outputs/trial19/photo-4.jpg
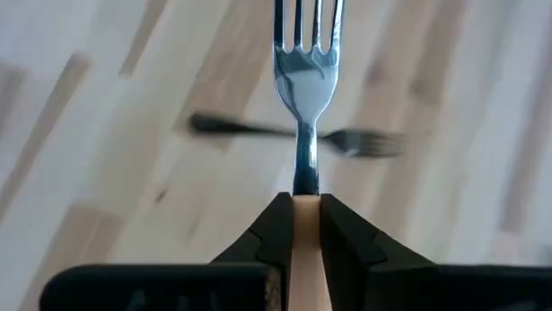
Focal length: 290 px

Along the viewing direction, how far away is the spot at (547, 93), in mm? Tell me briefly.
Maybe 303 mm.

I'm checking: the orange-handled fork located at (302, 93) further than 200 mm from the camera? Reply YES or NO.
NO.

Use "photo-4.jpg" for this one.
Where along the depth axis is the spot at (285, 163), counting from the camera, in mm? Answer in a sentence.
The spot at (285, 163) sits about 240 mm away.

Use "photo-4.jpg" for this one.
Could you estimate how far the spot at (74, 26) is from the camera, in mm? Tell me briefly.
Looks like 217 mm.

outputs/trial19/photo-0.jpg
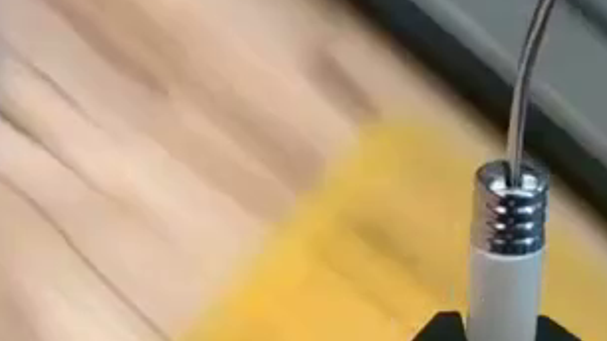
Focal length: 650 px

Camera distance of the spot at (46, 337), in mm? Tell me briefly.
Maybe 220 mm.

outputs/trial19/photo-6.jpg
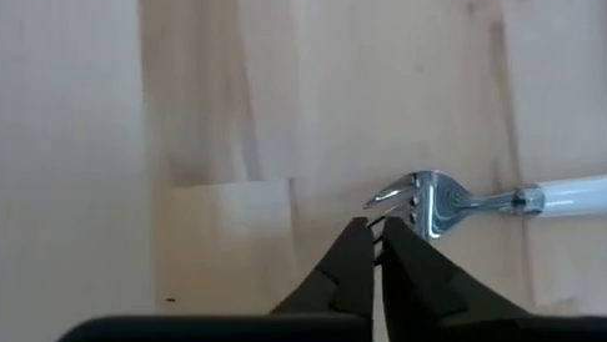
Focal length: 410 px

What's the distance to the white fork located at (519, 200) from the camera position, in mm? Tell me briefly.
Estimated at 143 mm.

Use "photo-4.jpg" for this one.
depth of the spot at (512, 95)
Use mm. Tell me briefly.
Roughly 294 mm.

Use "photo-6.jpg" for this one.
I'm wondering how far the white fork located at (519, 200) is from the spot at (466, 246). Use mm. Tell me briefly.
Close to 27 mm.

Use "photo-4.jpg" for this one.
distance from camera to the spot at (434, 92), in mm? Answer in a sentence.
That's 276 mm.

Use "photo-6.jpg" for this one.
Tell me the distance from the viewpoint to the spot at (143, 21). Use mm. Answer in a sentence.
I'd say 112 mm.

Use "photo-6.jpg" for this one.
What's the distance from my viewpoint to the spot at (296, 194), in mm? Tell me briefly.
Approximately 121 mm.

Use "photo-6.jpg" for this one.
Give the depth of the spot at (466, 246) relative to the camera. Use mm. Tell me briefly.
About 138 mm from the camera.

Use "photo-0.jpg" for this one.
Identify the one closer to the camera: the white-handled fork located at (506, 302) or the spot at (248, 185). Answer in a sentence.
That's the white-handled fork located at (506, 302).

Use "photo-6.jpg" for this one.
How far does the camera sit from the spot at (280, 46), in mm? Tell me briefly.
Close to 124 mm.

